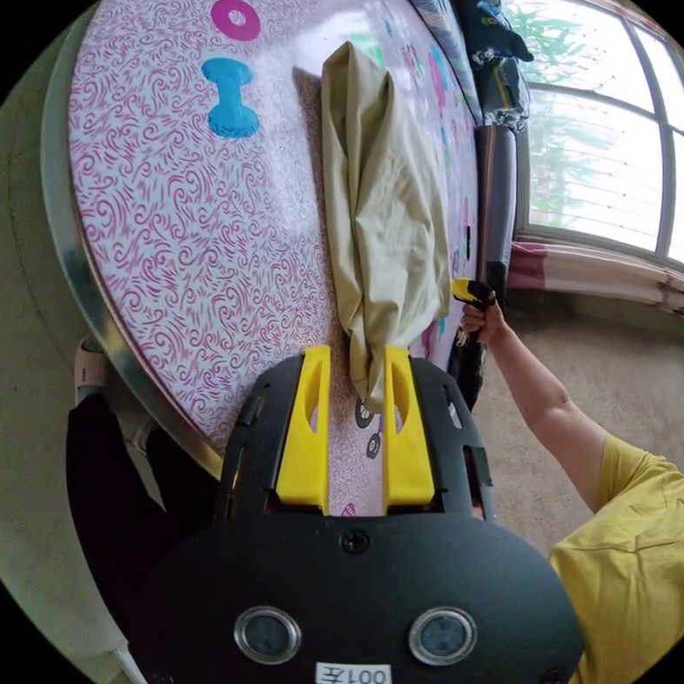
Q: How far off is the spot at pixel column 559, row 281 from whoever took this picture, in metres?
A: 1.34 meters.
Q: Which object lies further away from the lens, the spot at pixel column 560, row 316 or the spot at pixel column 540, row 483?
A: The spot at pixel column 560, row 316.
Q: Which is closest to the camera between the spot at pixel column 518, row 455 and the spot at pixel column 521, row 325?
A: The spot at pixel column 518, row 455.
